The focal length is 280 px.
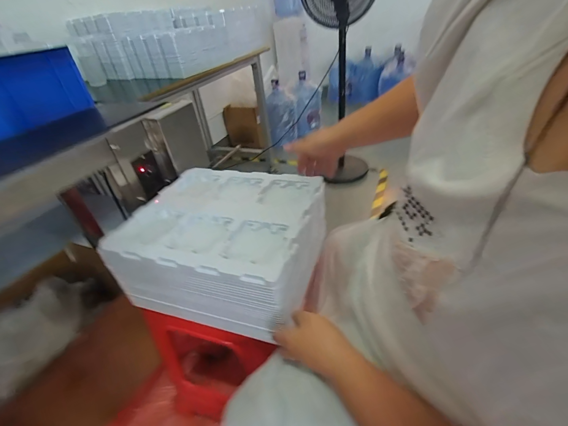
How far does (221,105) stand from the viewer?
2.136m

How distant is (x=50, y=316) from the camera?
69.2cm

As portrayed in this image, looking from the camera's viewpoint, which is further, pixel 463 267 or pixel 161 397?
pixel 161 397

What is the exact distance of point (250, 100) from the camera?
226.3 cm

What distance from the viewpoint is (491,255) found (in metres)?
0.150

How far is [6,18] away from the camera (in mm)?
1087

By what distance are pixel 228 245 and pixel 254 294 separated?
0.296 ft

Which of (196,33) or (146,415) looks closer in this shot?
(146,415)

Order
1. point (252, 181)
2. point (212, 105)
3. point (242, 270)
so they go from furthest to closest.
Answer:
1. point (212, 105)
2. point (252, 181)
3. point (242, 270)

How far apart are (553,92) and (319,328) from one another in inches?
11.62

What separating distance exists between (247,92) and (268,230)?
201.4 centimetres

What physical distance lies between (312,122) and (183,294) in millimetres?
2107

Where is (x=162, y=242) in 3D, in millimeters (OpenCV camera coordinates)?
(-197, 48, 458)

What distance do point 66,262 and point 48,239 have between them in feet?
0.777

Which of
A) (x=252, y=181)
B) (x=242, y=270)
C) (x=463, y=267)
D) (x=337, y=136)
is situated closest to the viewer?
(x=463, y=267)

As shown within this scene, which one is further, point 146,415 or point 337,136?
point 146,415

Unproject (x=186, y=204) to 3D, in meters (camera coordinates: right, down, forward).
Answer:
(-0.188, -0.016, 0.549)

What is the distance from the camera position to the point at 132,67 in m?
1.188

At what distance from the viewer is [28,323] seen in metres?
0.666

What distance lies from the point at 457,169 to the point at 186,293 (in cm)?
40.9

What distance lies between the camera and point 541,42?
0.153 meters

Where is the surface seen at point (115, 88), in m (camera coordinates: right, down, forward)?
(-0.711, -0.525, 1.191)

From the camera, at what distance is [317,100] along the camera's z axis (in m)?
2.217
